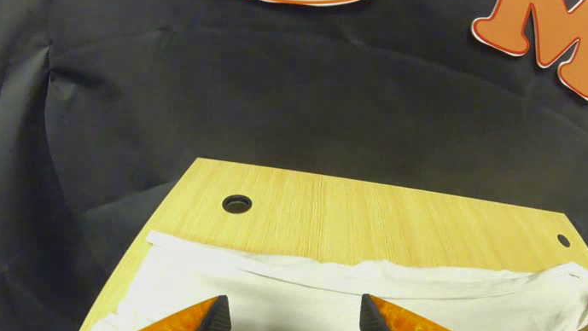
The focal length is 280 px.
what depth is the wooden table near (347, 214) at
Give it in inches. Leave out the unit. 20.1
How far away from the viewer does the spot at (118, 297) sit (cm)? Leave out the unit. 28.9
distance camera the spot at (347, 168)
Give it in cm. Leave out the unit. 58.7
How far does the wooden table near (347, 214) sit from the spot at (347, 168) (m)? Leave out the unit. 0.127
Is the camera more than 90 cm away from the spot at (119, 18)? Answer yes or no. no
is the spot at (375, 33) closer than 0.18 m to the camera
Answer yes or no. no
